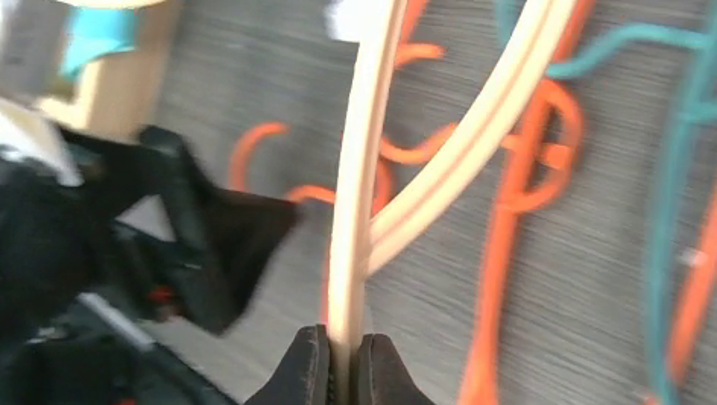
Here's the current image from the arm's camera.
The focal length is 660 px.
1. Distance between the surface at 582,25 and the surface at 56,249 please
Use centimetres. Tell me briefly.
I get 25.0 centimetres.
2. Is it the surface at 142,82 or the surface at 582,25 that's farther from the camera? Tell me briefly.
Looks like the surface at 142,82.
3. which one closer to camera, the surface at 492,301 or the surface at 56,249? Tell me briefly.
The surface at 56,249, I think.
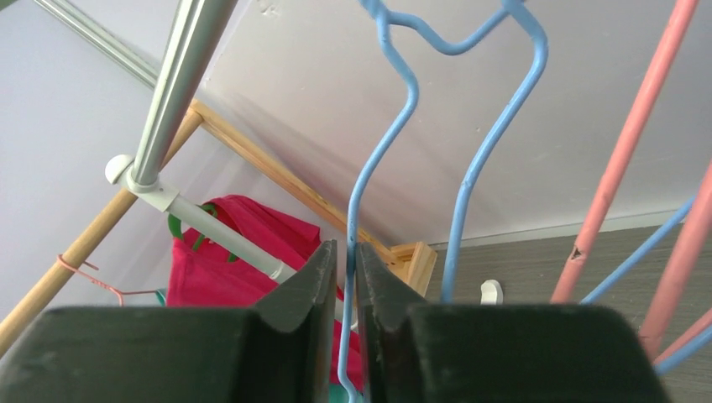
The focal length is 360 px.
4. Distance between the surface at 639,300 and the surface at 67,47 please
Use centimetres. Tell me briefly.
I get 102.0 centimetres.
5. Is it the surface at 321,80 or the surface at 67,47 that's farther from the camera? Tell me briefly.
Looks like the surface at 67,47.
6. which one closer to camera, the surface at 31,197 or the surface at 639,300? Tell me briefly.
The surface at 639,300, I think.
